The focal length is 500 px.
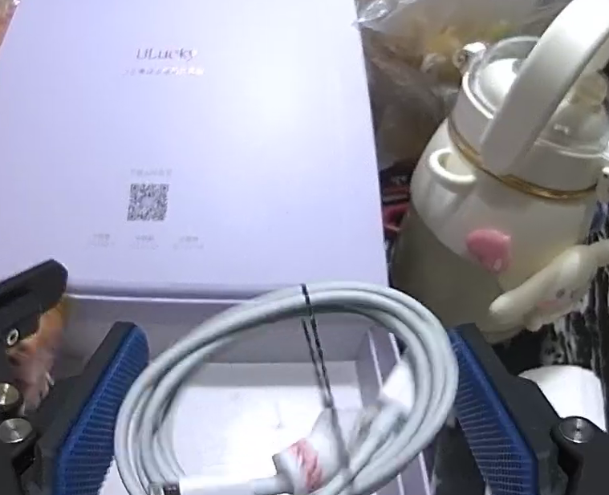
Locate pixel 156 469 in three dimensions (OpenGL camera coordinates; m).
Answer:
(-0.028, -0.043, -0.085)

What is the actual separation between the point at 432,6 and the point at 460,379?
0.24 metres

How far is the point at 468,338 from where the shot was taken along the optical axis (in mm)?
102

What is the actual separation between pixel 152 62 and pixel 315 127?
0.316 feet

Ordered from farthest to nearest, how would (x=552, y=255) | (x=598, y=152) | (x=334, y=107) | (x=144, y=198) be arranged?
(x=334, y=107) → (x=144, y=198) → (x=552, y=255) → (x=598, y=152)

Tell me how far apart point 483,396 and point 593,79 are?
0.532ft

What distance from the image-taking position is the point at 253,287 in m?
0.22

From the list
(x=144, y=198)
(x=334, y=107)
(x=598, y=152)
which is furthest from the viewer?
(x=334, y=107)

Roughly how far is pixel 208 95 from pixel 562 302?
0.20 m

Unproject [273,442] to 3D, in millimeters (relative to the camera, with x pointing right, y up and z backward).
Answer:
(-15, -94, -224)

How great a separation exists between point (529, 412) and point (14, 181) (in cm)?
23.7

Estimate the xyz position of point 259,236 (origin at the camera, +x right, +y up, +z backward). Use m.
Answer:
(-0.020, 0.005, -0.223)

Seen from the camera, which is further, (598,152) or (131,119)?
(131,119)

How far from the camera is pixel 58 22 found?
0.813ft

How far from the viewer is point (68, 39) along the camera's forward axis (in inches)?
9.63

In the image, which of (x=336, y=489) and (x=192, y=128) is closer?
(x=336, y=489)

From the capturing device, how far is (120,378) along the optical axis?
9.8 cm

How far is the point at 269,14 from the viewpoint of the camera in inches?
10.40

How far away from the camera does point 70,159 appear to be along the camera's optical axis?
223 millimetres

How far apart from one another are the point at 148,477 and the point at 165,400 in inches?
0.69

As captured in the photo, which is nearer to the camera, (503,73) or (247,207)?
(503,73)

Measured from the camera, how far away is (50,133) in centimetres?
22.5

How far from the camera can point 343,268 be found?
0.22m
